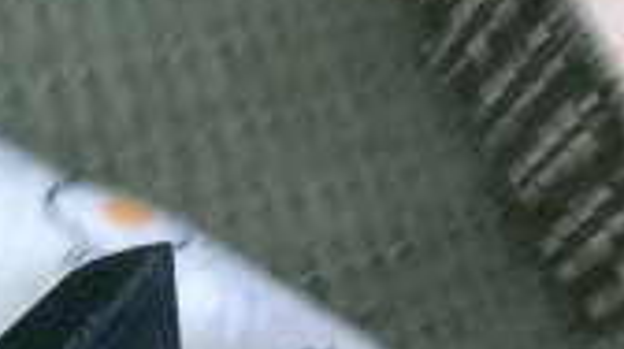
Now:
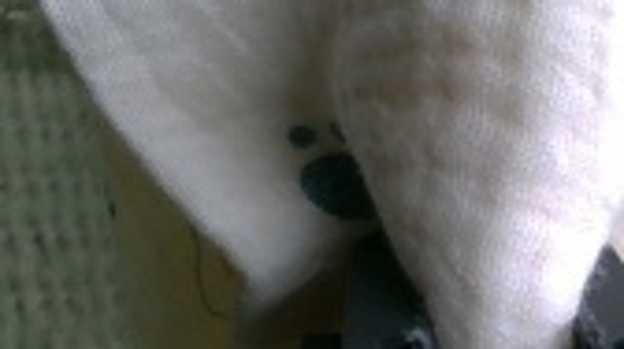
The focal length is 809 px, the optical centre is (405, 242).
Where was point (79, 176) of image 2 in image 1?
out of view
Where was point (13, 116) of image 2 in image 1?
out of view
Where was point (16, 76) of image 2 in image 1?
out of view
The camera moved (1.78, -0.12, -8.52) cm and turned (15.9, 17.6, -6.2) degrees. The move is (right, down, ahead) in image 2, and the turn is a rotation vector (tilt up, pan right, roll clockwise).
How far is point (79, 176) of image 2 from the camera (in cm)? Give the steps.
In image 1: out of view, so can't triangulate
Estimated depth ≈ 33.5 cm
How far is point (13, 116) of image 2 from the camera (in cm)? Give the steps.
In image 1: out of view, so can't triangulate
Estimated depth ≈ 33.1 cm
